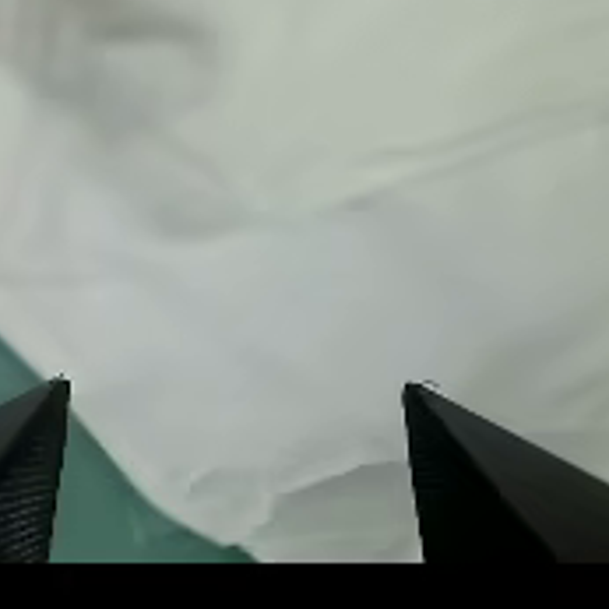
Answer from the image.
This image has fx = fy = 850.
Say the depth of pixel [198, 230]. [inches] Round it. Say it as you would aloud.
Answer:
nine inches
nearer the camera? pixel [413, 68] or pixel [212, 311]
Answer:
pixel [413, 68]
distance from pixel [36, 58] to pixel [212, 311]? [inches] Round it. Say it as you would aloud.
Answer:
four inches
Say whether pixel [36, 58] is located less than 3 inches from the camera that shot this.
Answer:
no
